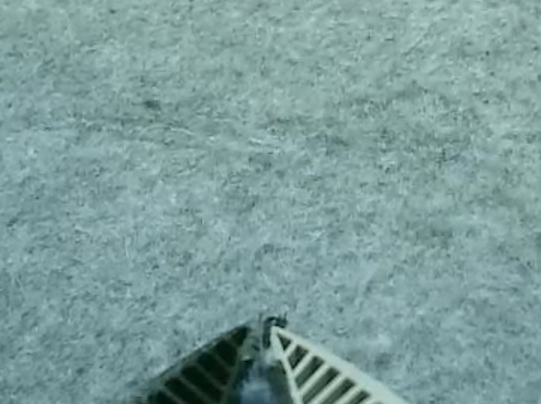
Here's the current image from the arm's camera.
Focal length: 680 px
the point at <132, 126> further from lens than the point at <369, 282> Answer: yes
Can you tell how far the point at <26, 157> is from the camera? Tell me briefly. Answer: About 23.0cm from the camera.
If you measured from the camera, would the point at <194, 271> or the point at <8, 9> be closer? Answer in a sentence. Answer: The point at <194, 271> sits closer.
